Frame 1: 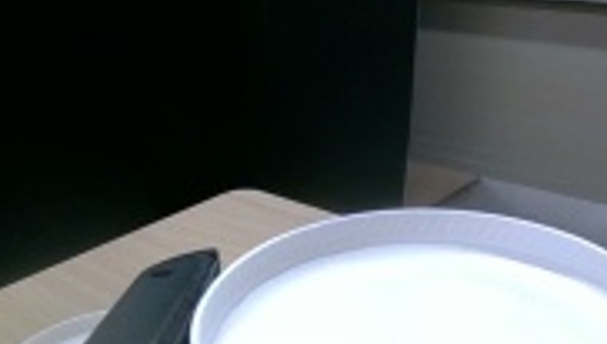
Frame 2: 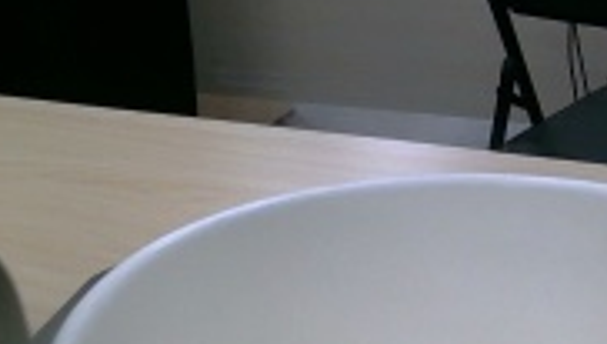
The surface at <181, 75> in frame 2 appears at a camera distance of 1.49 m.
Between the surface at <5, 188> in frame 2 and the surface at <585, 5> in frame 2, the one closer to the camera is the surface at <5, 188> in frame 2.
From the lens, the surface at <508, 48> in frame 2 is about 1.04 m away.
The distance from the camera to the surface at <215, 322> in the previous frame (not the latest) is 0.09 m.
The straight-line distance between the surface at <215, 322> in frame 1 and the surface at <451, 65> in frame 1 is 1.69 m.
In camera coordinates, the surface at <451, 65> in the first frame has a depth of 1.72 m.
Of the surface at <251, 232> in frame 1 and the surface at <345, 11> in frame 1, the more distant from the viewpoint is the surface at <345, 11> in frame 1.
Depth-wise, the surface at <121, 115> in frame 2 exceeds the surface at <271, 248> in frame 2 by 0.46 m.
